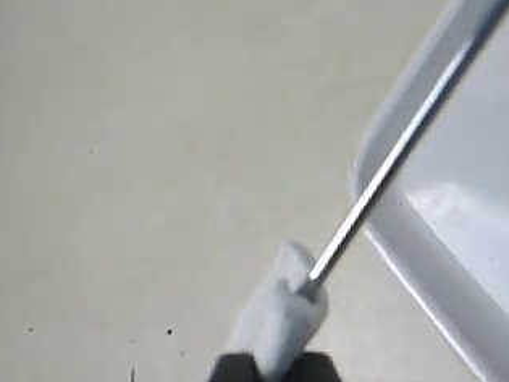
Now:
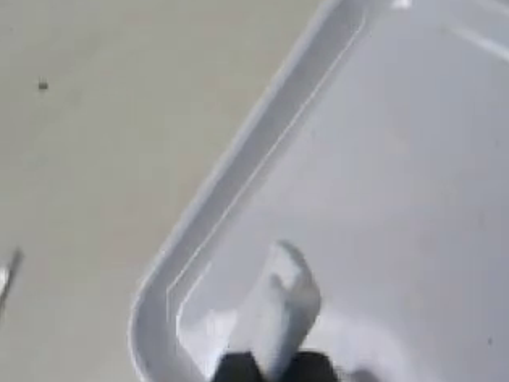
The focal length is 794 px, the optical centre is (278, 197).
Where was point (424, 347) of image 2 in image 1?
out of view
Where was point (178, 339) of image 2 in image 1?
[404, 197]
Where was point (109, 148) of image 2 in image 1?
[321, 5]
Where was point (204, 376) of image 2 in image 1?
[433, 234]
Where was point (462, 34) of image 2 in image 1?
out of view
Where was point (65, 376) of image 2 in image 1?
[286, 235]
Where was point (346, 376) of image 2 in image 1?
out of view
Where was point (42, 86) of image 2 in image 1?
out of view
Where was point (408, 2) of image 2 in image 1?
out of view
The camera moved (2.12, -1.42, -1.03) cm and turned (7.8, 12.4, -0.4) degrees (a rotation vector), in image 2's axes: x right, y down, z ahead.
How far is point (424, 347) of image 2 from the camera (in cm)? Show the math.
Same point in image 1: out of view, so can't triangulate
Depth ≈ 24.9 cm
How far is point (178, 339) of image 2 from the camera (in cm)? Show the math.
Same point in image 1: (404, 197)
Lens distortion: small
Corrected for the turn = (404, 197) rotated by (-7.8, -12.4, 0.4) degrees = (231, 306)
Parallax in x = 231 - 178 = 53 px
Pixels from centre = 231 - 278 = -47 px
Depth = (focal length · move right - pixels from centre · move ahead) / parallax = (794 · 2.12 - (-47) · (-1.03)) / 53 = (1683.28 - 48.41) / 53 = 1634.87 / 53 = 30.8 cm
